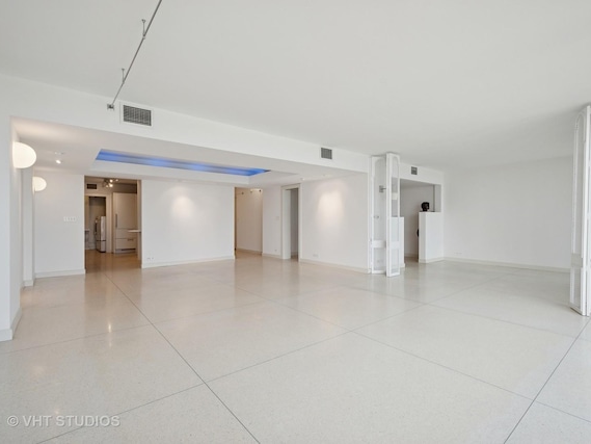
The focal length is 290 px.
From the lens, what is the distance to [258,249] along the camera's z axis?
12848 mm

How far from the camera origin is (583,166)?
14.1 ft

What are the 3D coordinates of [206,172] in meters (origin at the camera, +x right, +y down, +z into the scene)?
(-2.82, -1.58, 9.34)

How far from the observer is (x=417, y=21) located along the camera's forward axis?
242cm

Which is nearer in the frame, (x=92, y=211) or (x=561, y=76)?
(x=561, y=76)

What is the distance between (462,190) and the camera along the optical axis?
31.7ft

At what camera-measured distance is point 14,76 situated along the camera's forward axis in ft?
11.5

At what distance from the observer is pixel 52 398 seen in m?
2.33

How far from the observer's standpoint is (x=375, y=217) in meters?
7.83

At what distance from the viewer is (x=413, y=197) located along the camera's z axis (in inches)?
441

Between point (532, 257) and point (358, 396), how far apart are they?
28.3ft

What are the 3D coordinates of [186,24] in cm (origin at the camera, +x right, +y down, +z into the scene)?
(-93, -170, 254)

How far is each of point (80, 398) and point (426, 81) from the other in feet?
15.2

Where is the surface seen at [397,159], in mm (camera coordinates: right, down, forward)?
(2667, -1627, 7520)

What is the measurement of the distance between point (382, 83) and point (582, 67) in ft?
7.04

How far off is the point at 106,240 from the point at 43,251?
568 cm

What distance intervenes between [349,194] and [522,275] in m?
4.92

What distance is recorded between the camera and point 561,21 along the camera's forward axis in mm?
2394

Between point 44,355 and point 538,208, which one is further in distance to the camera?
point 538,208

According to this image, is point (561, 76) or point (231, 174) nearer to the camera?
point (561, 76)

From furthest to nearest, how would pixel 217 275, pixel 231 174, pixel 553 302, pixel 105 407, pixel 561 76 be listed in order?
pixel 231 174 → pixel 217 275 → pixel 553 302 → pixel 561 76 → pixel 105 407

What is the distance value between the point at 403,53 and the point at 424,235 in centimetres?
770

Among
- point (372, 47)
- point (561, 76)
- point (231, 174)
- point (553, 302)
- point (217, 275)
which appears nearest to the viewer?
point (372, 47)
